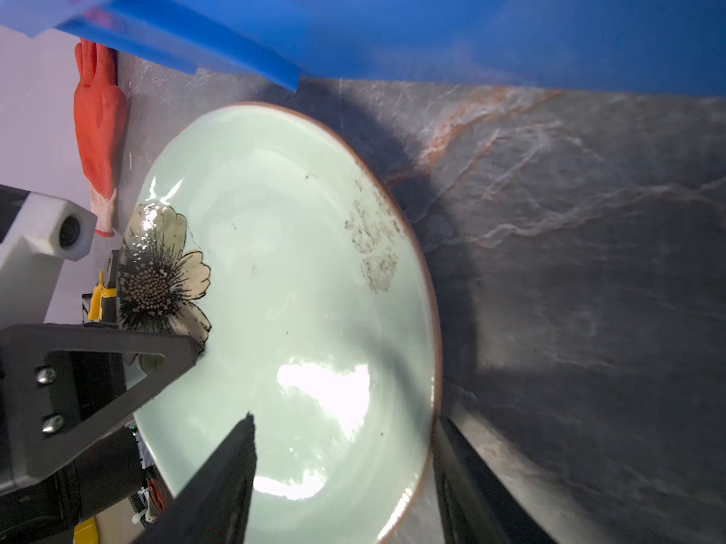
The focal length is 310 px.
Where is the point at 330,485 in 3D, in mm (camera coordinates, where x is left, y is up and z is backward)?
(14, -84, -131)

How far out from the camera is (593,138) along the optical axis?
8.4 centimetres

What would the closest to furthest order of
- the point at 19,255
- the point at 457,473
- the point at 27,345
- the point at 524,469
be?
the point at 457,473 < the point at 524,469 < the point at 27,345 < the point at 19,255

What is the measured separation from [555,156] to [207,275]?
0.558ft

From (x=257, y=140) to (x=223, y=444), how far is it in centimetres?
10.7

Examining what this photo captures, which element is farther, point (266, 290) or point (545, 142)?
point (266, 290)

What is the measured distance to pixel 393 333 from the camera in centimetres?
10.7

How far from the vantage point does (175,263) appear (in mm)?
176

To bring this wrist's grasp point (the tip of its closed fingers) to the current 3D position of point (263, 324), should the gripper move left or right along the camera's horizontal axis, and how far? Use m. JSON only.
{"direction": "left", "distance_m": 0.043}

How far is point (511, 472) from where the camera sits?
0.105 metres

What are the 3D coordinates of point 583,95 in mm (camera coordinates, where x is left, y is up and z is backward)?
(-58, 44, -84)

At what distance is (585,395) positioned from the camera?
0.091 meters

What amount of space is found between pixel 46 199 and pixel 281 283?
0.494 feet

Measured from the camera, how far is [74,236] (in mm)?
178

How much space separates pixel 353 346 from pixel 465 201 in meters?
0.064

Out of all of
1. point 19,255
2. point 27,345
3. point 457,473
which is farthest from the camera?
point 19,255

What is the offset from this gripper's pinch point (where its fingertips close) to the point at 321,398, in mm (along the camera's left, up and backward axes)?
(11, -4, -39)

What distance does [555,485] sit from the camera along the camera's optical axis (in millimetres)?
98

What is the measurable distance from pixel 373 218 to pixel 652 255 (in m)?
0.072

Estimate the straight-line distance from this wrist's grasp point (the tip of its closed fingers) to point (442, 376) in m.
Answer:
0.043

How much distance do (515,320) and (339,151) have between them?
7.7 centimetres

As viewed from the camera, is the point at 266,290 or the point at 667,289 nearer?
the point at 667,289

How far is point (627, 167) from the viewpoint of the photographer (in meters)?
0.081

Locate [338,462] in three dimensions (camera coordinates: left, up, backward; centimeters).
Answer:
(1.1, -7.4, -12.9)

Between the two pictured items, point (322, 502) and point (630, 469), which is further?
point (322, 502)

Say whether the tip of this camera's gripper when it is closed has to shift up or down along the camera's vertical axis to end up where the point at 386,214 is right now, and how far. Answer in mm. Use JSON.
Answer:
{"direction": "up", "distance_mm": 65}

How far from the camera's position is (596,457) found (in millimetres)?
91
